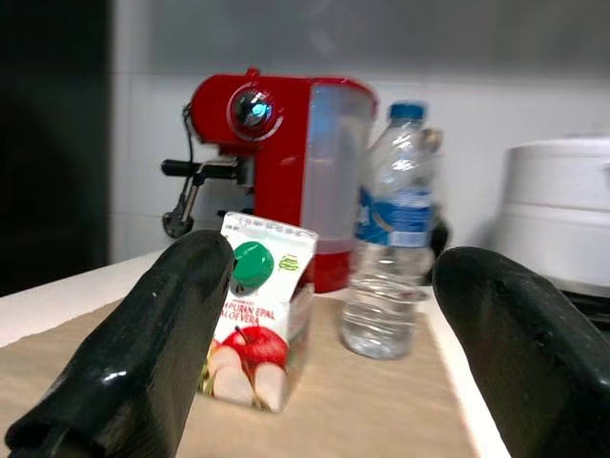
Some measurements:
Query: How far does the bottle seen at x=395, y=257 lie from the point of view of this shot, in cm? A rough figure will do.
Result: 30 cm.
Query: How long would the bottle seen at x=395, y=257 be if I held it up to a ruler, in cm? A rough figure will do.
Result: 21 cm.
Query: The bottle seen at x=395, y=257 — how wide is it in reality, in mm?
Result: 57 mm.
